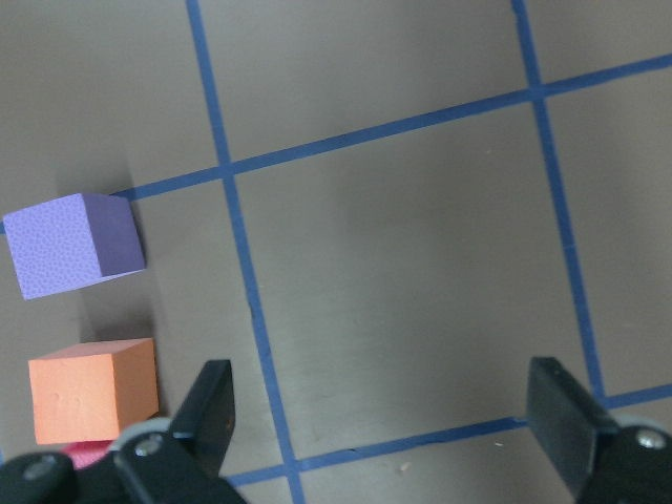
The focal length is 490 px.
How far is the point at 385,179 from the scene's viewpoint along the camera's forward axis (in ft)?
1.217

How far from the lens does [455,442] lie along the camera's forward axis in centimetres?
37.5

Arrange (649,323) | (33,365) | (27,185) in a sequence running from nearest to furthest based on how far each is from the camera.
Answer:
(33,365) → (649,323) → (27,185)

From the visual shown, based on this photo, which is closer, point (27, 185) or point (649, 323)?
point (649, 323)

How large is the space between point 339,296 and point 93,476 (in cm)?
28.2

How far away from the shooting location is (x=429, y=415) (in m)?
0.375

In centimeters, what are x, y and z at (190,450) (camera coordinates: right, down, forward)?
(-3.4, 4.4, 10.8)

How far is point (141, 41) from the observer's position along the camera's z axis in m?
0.380

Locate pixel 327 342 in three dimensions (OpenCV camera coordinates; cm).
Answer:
(-1.3, 7.1, 37.8)

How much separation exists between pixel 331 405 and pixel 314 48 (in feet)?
0.898

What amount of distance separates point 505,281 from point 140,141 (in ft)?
0.987

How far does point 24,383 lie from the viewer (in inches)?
15.73

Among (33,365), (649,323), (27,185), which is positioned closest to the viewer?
(33,365)

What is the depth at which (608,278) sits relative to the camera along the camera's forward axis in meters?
0.363

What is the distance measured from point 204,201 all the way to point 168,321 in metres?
0.099

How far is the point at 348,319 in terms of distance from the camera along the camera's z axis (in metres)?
0.377

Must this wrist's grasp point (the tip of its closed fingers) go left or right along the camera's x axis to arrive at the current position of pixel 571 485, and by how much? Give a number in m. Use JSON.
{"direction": "right", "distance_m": 0.042}

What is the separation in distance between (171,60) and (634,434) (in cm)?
38.6

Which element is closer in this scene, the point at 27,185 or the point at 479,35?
the point at 479,35

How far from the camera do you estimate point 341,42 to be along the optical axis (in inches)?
14.59

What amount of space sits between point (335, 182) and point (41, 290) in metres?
0.217

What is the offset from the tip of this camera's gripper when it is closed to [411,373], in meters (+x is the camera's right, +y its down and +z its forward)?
(0.039, 0.055, 0.216)

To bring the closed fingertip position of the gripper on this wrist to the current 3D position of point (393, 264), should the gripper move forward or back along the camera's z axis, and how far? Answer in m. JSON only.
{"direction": "forward", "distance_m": 0.214}

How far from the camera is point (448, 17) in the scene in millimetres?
365

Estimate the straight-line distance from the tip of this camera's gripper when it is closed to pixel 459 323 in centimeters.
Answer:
22.6

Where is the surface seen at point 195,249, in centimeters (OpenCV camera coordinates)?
(-11.6, -0.1, 38.3)
